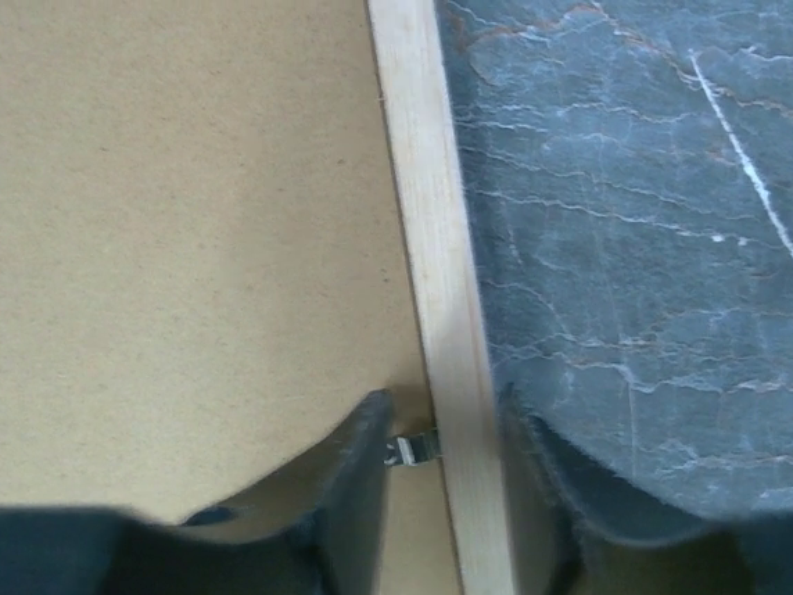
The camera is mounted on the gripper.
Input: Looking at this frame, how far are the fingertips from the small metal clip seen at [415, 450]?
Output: 1.6 cm
